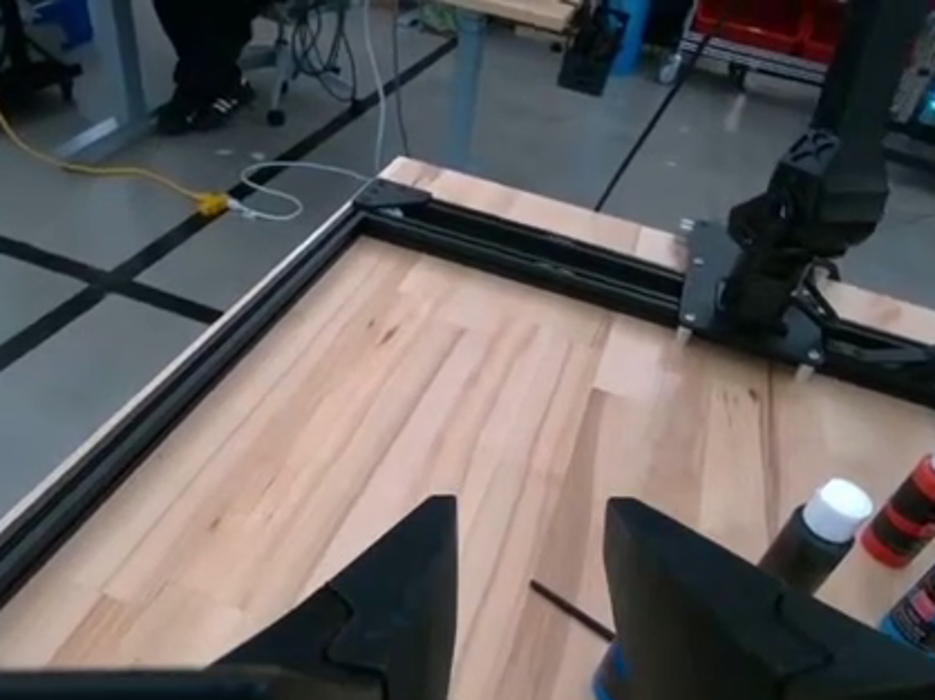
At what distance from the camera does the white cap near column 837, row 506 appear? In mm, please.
Measured from the camera, the white cap near column 837, row 506 is 369 mm away.
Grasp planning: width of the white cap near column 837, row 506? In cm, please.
The breadth of the white cap near column 837, row 506 is about 3.2 cm.
